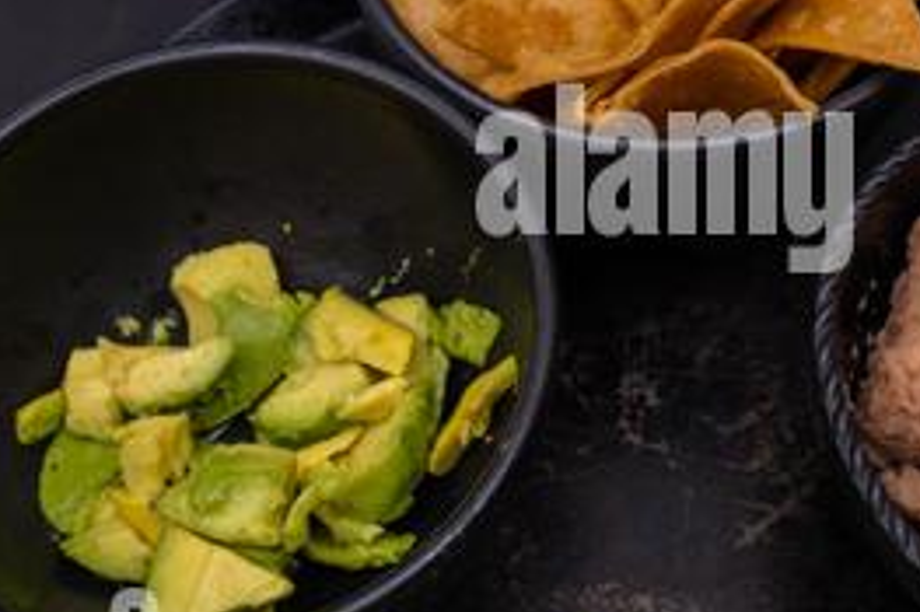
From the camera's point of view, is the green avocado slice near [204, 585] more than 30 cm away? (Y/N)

Y.

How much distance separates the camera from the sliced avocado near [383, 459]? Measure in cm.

It's 67.6 cm away.

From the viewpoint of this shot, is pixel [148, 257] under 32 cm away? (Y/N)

N.

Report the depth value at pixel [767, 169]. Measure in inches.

27.7 in.

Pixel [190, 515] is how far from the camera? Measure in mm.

I'd estimate 668 mm.

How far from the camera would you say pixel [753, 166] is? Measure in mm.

Its depth is about 701 mm.

